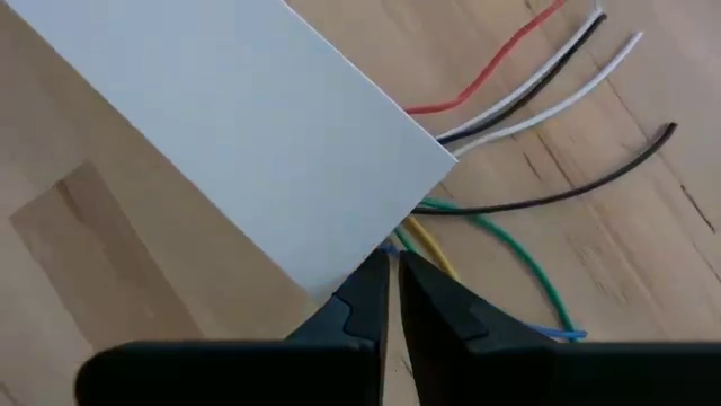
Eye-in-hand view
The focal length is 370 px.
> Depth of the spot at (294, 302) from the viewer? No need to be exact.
Around 0.14 metres.
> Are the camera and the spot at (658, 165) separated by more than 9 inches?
nope
